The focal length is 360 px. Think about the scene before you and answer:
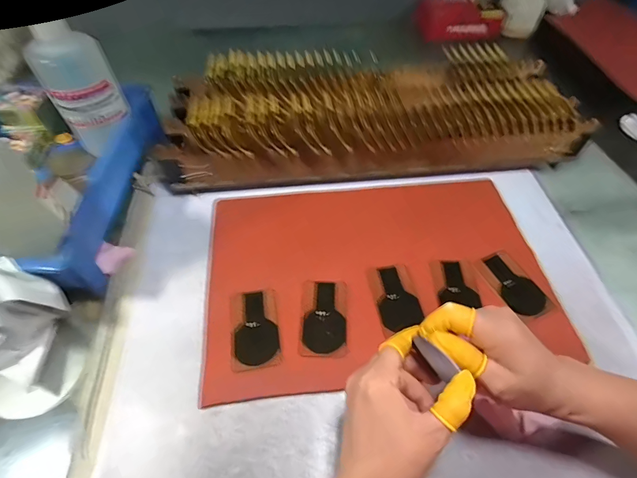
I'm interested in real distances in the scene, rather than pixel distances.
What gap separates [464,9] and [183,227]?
0.781m

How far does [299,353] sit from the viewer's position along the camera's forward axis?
0.362m

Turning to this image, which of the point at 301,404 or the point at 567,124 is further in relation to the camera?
the point at 567,124

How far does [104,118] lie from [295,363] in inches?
14.86

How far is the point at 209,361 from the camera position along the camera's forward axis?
0.363 metres

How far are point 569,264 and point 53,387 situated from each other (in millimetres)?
590

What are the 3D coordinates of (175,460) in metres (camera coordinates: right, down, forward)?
(-0.121, 0.189, 0.312)

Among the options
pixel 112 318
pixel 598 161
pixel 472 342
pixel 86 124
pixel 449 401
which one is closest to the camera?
pixel 449 401

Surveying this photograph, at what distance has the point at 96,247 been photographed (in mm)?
415

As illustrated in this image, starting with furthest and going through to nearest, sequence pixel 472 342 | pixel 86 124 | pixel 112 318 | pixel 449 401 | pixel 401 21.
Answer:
pixel 401 21
pixel 86 124
pixel 112 318
pixel 472 342
pixel 449 401

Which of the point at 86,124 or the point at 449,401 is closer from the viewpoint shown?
the point at 449,401

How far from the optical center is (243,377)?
13.89 inches

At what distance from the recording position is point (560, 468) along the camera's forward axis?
30.3cm

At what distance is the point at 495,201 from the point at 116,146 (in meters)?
0.496

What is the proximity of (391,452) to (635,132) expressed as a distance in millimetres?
691

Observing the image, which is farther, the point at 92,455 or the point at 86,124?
the point at 86,124

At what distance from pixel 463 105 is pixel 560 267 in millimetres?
237

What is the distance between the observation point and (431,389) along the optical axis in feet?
0.937

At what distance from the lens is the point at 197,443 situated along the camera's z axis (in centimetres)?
32.0

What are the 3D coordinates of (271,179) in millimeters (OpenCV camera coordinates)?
(-64, -81, 499)

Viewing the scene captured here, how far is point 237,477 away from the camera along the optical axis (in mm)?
308

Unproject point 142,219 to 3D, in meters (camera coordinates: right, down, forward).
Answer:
(-0.230, -0.026, 0.482)

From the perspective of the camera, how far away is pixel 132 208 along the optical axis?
1.624 ft
